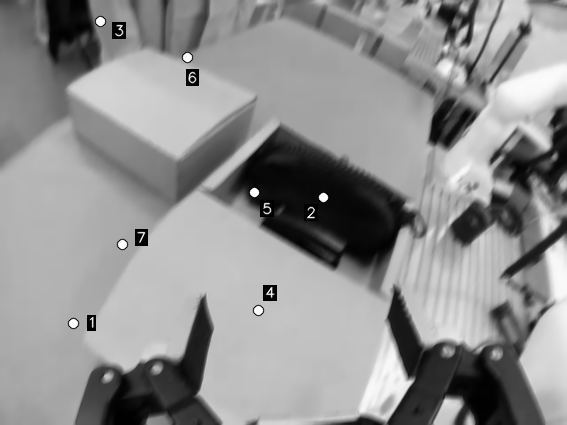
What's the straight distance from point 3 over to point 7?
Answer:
Approx. 507 millimeters.
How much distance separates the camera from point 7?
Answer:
Approx. 367 millimeters.
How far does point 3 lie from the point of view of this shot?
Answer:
Approx. 512 millimeters.
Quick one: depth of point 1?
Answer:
Approx. 294 millimeters.
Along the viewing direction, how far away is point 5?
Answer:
Approx. 442 millimeters.
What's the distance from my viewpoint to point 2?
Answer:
Approx. 405 millimeters.
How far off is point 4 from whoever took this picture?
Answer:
Approx. 283 millimeters.
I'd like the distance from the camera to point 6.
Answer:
Approx. 660 millimeters.
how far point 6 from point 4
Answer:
Approx. 625 millimeters.
